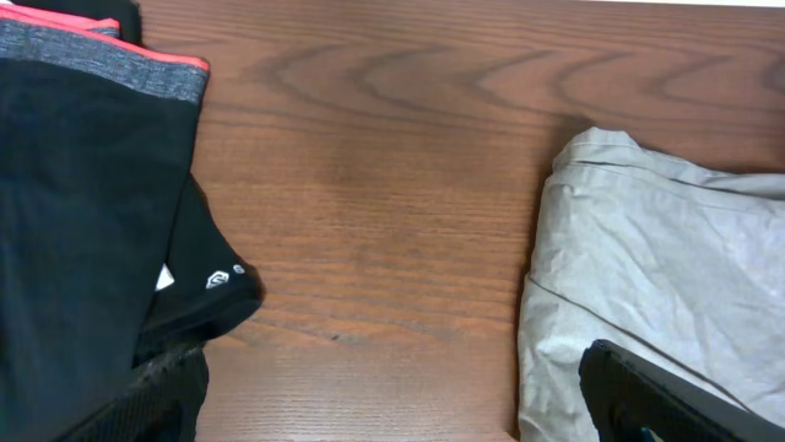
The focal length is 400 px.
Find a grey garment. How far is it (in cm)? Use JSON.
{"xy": [31, 42], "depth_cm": 34.1}
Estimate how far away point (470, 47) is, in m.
0.411
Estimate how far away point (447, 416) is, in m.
0.333
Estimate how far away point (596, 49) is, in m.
0.422
